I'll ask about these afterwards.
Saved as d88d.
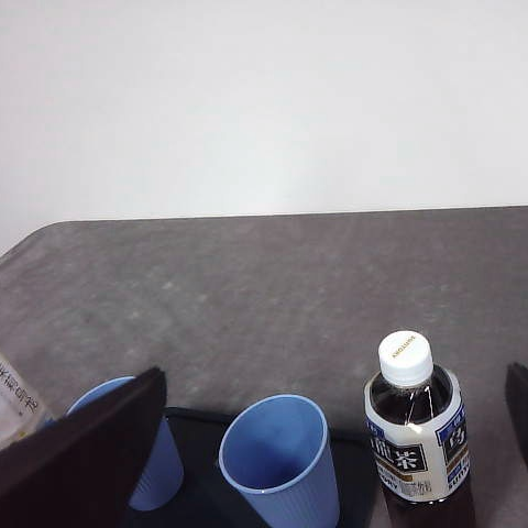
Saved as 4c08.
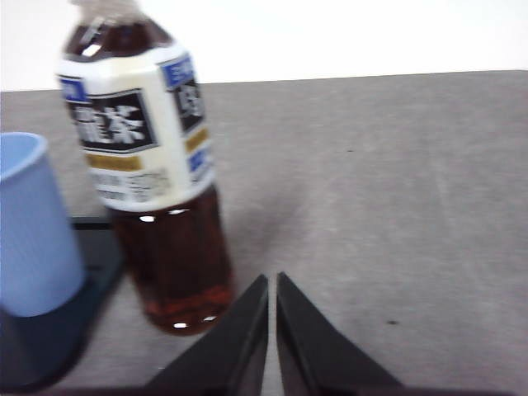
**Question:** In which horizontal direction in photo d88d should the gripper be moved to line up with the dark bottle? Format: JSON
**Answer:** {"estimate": "right"}

